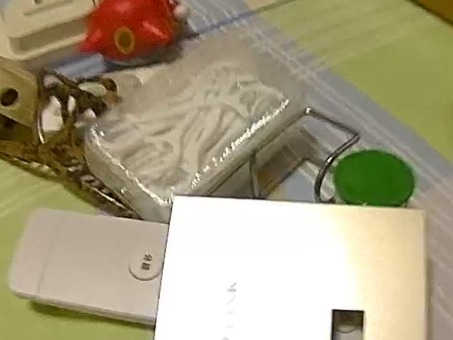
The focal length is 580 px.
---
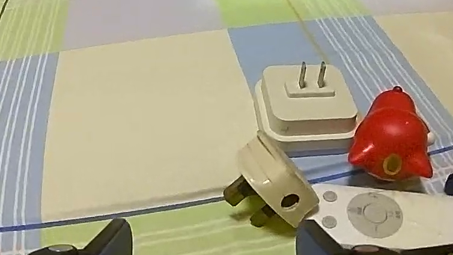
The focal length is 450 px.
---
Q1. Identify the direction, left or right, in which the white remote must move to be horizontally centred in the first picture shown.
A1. Right

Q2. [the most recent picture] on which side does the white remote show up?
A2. Right

